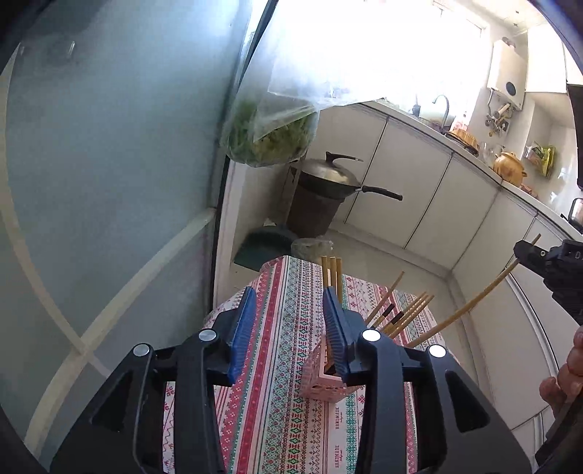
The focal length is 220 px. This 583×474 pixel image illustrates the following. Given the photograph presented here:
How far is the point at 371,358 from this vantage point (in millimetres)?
67

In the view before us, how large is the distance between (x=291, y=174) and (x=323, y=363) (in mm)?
842

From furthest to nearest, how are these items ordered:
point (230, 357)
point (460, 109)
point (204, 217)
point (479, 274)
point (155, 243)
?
point (460, 109), point (479, 274), point (204, 217), point (155, 243), point (230, 357)

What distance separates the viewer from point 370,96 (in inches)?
7.23

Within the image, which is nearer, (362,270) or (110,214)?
(110,214)

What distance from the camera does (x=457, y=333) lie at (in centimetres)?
86.0

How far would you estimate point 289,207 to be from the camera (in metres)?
1.075

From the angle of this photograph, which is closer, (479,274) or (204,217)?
(204,217)

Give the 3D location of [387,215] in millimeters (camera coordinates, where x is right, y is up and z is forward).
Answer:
(538, 128, 1183)

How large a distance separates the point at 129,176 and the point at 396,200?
122.1 cm

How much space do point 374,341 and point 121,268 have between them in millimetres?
205

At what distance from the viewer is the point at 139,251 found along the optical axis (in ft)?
0.603

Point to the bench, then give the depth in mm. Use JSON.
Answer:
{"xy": [277, 419], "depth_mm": 253}

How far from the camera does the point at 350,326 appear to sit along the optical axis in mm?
86

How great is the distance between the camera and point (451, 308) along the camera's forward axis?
1.018 m

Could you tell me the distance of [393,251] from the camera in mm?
1280

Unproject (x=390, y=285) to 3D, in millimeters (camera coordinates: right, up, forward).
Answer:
(510, -241, 1060)

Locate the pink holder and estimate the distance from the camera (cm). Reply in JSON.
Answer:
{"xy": [325, 379], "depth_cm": 24.7}

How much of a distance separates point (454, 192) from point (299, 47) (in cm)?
123.8
